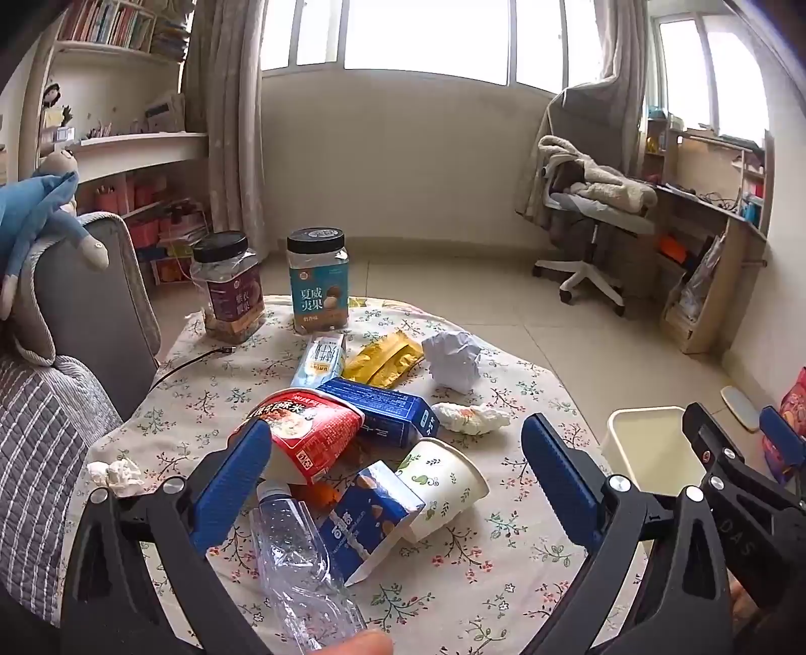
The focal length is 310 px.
Query: Mirror the photo across its vertical centre line. From the red instant-food cup located at x=308, y=434, which way is the crumpled paper ball located at x=454, y=361 now, left or right?
Result: Left.
Query: A robot reported the paper cup located at x=444, y=484 as the more distant object compared with the crumpled paper ball located at x=454, y=361. Was that report accurate?
Result: No.
Query: From the camera's view, is the claim 'the red instant-food cup located at x=308, y=434 is not right of the paper cup located at x=444, y=484' mistaken?
Result: No.
